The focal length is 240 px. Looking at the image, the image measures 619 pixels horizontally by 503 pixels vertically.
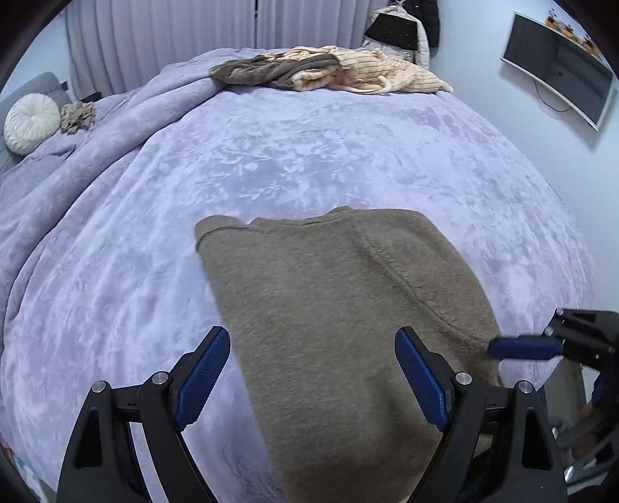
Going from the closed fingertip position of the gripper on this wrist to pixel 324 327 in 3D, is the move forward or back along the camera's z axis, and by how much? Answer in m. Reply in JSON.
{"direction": "forward", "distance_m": 0.038}

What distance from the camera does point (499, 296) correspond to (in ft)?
0.73

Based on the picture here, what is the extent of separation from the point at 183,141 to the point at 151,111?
178mm

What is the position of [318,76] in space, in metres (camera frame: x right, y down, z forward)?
(0.019, -0.502, 0.492)

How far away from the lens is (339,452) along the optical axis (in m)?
0.11

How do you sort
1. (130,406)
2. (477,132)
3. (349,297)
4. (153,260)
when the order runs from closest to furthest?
1. (130,406)
2. (349,297)
3. (153,260)
4. (477,132)

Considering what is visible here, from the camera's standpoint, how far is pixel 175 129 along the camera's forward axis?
397 mm

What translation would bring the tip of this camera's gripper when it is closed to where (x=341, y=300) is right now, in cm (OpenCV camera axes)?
(2.4, -0.6, 5.8)

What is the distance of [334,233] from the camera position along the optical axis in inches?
9.20

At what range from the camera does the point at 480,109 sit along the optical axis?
106.2cm

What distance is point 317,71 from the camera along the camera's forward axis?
1.581 ft

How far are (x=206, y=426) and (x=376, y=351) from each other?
0.497 ft

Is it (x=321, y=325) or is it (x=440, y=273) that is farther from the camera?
(x=440, y=273)

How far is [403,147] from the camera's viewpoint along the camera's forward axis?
390 millimetres

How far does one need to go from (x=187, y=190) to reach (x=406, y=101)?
0.63 metres

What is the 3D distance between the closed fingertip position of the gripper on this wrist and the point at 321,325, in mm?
41

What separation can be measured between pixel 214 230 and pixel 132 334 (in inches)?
5.62

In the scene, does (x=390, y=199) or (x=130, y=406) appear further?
(x=390, y=199)

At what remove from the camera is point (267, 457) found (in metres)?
0.14

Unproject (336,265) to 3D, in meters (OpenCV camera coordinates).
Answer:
(0.022, 0.001, 0.212)

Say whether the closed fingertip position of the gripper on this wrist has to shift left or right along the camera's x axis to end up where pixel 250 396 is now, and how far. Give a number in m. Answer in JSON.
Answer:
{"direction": "left", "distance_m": 0.039}

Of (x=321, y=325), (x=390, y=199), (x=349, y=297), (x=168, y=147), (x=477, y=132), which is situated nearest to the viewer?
(x=321, y=325)

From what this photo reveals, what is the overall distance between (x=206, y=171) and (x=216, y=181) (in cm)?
3.4

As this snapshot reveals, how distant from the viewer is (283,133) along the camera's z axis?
1.285 feet

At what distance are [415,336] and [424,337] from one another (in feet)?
0.26

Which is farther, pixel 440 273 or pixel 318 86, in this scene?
pixel 318 86

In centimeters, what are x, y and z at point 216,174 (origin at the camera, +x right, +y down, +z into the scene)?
(-14.6, -13.8, 32.6)
